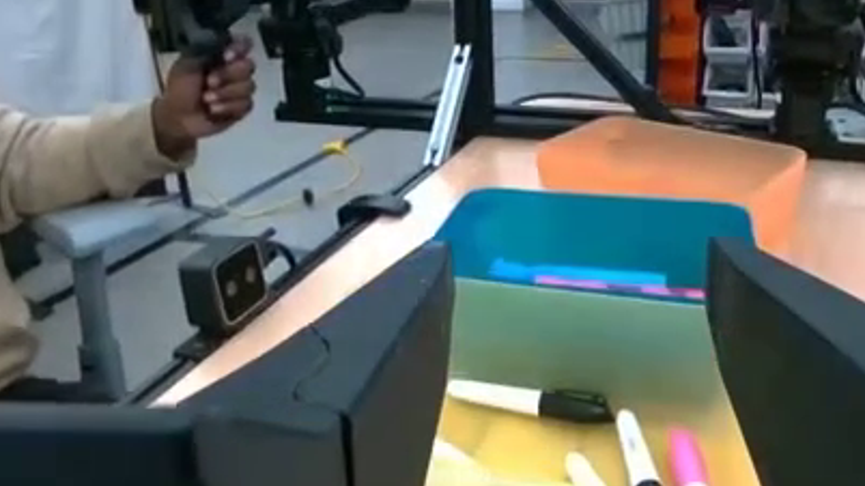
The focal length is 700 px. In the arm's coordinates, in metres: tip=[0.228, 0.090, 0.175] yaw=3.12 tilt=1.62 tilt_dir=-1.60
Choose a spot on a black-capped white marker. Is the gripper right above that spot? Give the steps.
Black-capped white marker: pixel (577, 407)
Going straight down, the gripper lands: below the image
Error right in the image ≈ 0.015 m
Error up in the image ≈ 0.180 m
Image right, in the arm's axes = (cos(yaw), sin(yaw)) = (cos(3.12), sin(3.12)) = (-1.000, 0.022)
Image up, in the arm's axes = (-sin(yaw), cos(yaw)) = (-0.022, -1.000)
Move = error right * image right + error up * image up = 0.015 * (-1.000, 0.022) + 0.180 * (-0.022, -1.000) = (-0.019, -0.180) m
Target = tip + move = (0.228, 0.090) + (-0.019, -0.180) = (0.209, -0.090) m
Length of the move = sqrt((-0.019)^2 + (-0.180)^2) = 0.181 m
Lined up (within 0.02 m)? 0.181 >= 0.02, so no
